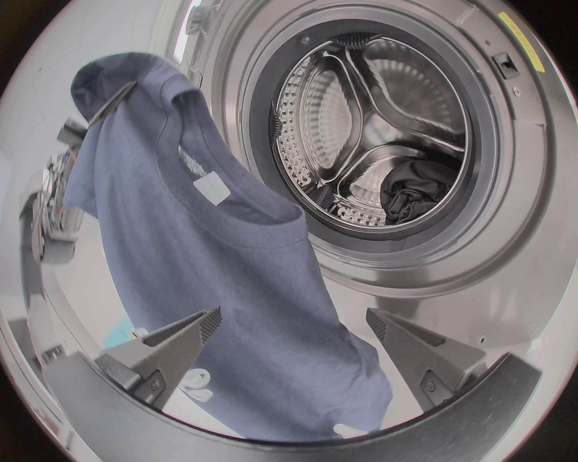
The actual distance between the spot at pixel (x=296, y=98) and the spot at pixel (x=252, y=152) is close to 30 centimeters.
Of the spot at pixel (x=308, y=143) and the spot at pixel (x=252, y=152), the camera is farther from the spot at pixel (x=308, y=143).
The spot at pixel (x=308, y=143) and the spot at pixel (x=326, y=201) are 20 centimeters apart.
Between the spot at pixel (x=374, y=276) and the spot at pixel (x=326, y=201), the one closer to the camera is the spot at pixel (x=374, y=276).
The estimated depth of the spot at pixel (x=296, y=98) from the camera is 37 centimeters.
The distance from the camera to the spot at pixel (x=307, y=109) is 40 centimeters.
